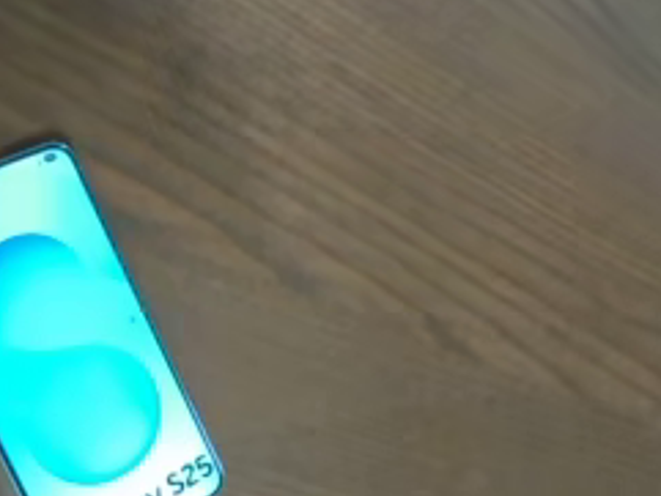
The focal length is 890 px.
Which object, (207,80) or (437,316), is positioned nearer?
(207,80)

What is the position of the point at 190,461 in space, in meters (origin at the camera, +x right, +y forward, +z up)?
(-0.053, 0.335, -0.081)

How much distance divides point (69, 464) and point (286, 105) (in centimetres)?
17.7

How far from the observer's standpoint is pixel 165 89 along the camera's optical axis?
363 mm

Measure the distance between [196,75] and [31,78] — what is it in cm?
6.8

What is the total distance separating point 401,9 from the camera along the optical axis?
43.7 cm

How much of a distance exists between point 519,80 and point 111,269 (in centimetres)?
25.1

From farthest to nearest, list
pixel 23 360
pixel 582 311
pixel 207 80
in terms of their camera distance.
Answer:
pixel 582 311 → pixel 207 80 → pixel 23 360

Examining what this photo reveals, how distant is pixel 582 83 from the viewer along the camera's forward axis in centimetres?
50.1

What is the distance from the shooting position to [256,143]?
0.383 m

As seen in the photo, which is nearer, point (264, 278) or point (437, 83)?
point (264, 278)

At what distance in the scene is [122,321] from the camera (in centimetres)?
32.7

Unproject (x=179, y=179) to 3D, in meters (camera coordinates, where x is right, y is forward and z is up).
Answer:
(-0.061, 0.360, 0.027)

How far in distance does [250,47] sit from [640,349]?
0.275 m

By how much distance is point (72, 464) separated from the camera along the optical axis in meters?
0.311

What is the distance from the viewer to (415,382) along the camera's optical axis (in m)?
0.410

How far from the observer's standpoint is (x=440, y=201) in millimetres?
433

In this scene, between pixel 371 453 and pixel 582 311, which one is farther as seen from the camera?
pixel 582 311

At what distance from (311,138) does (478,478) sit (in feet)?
0.586

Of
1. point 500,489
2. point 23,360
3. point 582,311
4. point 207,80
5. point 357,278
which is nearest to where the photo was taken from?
point 23,360

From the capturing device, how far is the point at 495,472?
428 mm

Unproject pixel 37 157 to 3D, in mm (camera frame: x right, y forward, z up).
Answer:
(-106, 321, 32)

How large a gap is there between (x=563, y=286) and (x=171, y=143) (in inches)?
8.90
